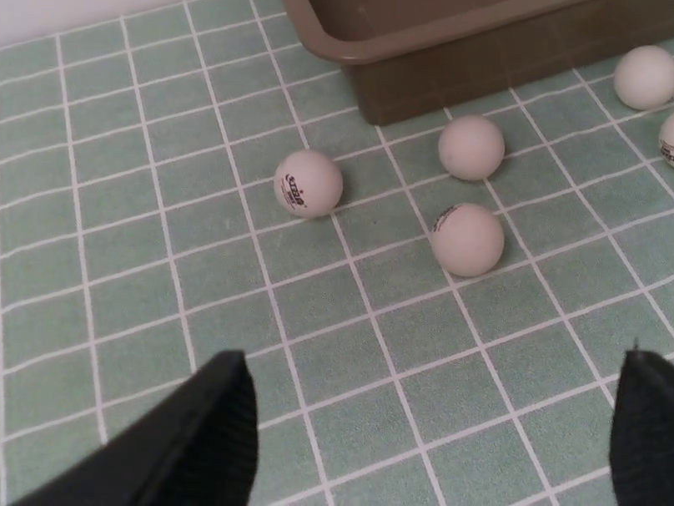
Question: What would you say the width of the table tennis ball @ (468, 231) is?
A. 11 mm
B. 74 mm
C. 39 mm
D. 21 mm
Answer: C.

